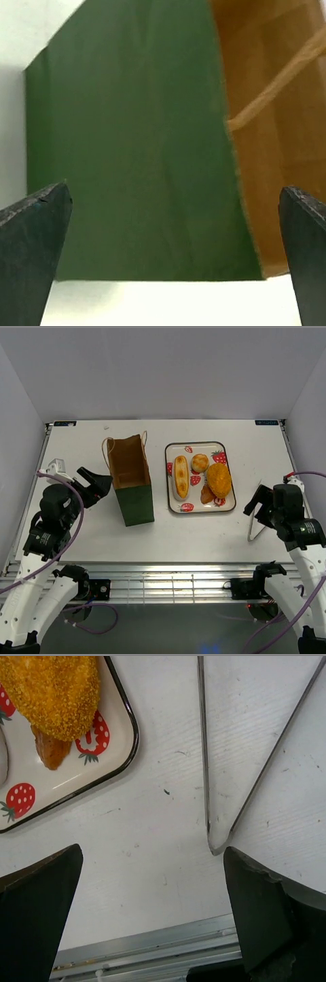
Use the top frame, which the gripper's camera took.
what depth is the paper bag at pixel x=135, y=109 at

0.226m.

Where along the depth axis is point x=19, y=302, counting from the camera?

Roughly 0.110m from the viewpoint.

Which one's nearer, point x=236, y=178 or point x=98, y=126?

Should be point x=236, y=178.

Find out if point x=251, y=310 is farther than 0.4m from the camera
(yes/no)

yes

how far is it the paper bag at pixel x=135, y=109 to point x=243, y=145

roughly 0.111m

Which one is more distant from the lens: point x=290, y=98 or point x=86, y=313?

It's point x=86, y=313.

